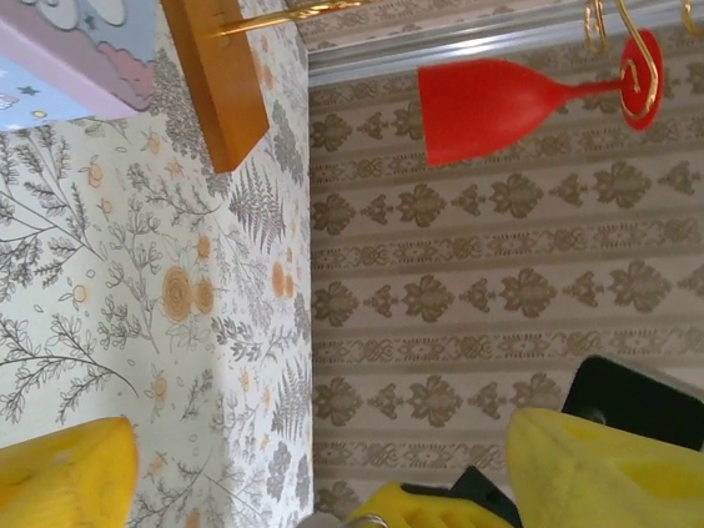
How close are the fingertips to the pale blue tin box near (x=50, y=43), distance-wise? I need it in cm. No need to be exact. Around 14 centimetres to the pale blue tin box near (x=50, y=43).
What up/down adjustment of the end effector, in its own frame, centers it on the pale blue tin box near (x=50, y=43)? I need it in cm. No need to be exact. The up/down offset of the pale blue tin box near (x=50, y=43) from the tool axis, in the tool frame, is 7 centimetres up.
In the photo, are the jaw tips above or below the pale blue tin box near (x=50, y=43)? The jaw tips appear below the pale blue tin box near (x=50, y=43) in the photo.
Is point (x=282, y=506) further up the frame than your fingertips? No.
